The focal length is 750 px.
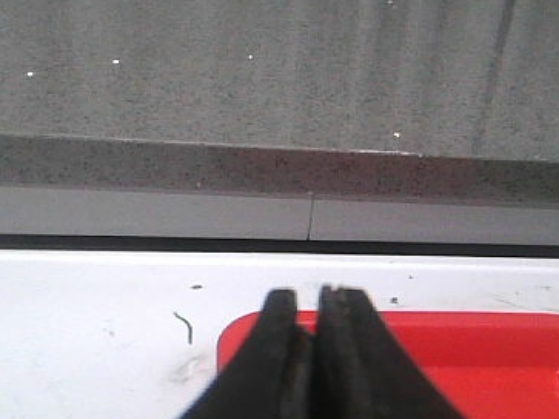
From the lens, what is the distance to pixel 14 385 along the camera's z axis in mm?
466

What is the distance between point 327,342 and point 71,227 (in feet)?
1.666

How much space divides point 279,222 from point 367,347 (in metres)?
0.501

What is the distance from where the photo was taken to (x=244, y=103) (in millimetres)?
618

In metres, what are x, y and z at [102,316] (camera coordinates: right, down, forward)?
(-0.120, 0.072, 0.525)

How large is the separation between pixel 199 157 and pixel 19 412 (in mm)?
207

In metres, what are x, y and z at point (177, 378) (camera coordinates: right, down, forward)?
(-0.063, 0.104, 0.481)

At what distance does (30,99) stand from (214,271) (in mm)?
193

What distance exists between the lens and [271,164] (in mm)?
563

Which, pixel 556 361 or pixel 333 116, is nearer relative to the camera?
pixel 556 361

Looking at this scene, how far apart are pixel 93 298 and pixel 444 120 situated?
31.1 centimetres

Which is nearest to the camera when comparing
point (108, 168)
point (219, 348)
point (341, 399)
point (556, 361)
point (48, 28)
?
point (341, 399)

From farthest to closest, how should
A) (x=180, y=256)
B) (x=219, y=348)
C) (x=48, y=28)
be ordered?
(x=48, y=28) > (x=180, y=256) > (x=219, y=348)

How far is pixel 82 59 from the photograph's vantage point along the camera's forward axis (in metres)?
0.667

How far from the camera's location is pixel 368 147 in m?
0.569

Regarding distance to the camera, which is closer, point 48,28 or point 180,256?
point 180,256

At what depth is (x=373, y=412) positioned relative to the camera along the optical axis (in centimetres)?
8.3

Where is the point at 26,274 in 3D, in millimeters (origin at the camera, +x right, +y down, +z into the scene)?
(-181, 46, 558)

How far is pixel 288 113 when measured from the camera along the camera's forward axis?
60.8cm

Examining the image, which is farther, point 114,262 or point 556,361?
point 114,262

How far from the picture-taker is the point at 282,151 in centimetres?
55.8

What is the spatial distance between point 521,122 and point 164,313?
1.105 ft

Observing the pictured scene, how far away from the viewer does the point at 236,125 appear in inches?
22.82
